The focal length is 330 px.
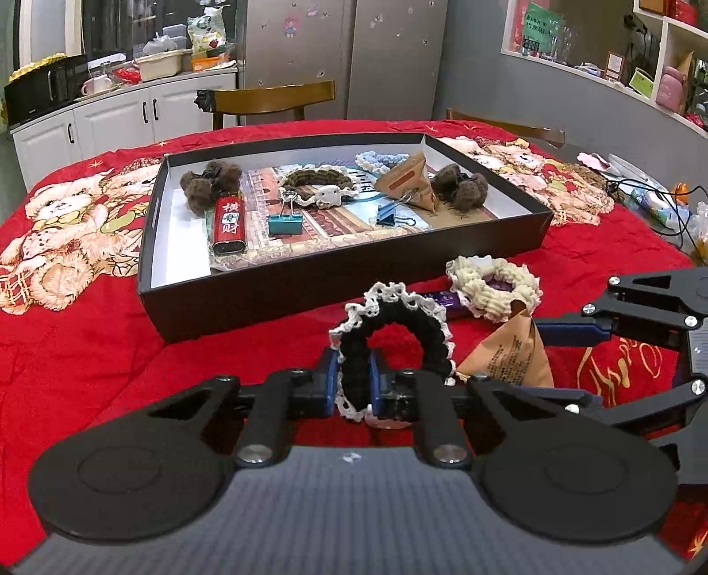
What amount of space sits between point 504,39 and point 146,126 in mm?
1716

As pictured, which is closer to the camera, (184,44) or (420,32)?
(420,32)

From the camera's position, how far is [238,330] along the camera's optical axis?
182 millimetres

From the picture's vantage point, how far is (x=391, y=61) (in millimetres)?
1253

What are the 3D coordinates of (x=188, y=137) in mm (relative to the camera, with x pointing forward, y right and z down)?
(464, -275, -234)

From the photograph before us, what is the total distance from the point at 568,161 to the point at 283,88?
2.826ft

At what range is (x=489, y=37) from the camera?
108.2 cm

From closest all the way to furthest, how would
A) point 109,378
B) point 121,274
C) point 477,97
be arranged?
point 109,378 → point 121,274 → point 477,97

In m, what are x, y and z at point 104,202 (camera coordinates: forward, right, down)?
(0.291, -0.285, -0.086)

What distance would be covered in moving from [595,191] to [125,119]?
1.850 m

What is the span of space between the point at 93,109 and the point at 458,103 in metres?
1.826

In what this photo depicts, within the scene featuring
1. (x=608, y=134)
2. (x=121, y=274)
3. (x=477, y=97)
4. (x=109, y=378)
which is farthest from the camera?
(x=477, y=97)

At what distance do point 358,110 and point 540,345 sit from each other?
1.456 meters

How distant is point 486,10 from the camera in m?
1.026

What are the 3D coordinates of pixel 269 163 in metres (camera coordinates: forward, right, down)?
(0.338, -0.092, -0.124)

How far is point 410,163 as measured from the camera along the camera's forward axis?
27.7 cm

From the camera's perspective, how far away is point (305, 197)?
0.279 metres

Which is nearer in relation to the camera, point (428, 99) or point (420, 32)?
point (420, 32)

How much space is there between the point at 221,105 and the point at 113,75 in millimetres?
1033

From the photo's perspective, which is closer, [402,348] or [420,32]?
[402,348]

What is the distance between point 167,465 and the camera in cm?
4.9

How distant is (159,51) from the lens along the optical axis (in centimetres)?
113.4

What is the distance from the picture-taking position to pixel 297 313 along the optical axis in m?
0.196
